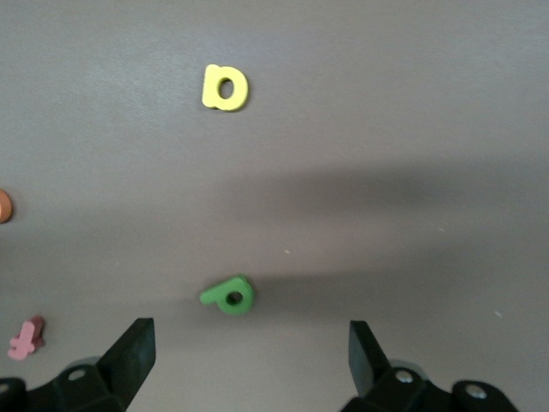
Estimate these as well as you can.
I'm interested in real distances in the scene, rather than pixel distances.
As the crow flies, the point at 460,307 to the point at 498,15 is 0.181 meters.
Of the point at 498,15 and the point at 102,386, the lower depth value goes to the point at 102,386.
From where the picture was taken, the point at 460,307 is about 0.224 meters away.
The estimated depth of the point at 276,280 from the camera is 0.225 meters.
